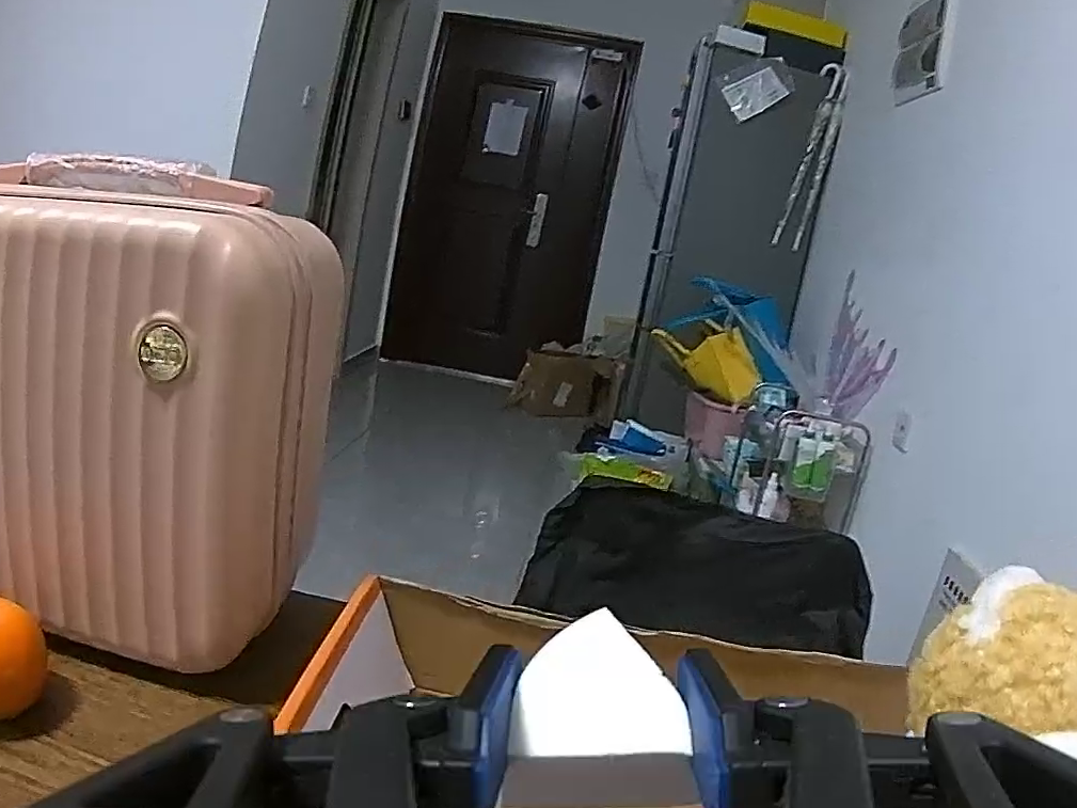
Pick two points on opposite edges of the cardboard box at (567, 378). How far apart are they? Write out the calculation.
Physical size ~ 34.0 cm
Opposite edges: (560, 416), (573, 352)
Apparent size = sqrt((573 - 560)**2 + (416 - 352)**2) = 65 px
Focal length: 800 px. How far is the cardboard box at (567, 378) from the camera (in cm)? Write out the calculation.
Depth = focal length * physical size / apparent size = 800 * 34.0 / 65 = 418.5 cm
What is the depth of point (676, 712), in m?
0.129
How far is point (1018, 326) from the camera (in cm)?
129.2
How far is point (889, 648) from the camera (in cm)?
157.9
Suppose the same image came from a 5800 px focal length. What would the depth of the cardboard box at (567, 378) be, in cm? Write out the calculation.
Depth = focal length * physical size / apparent size = 5800 * 34.0 / 65 = 3033.8 cm
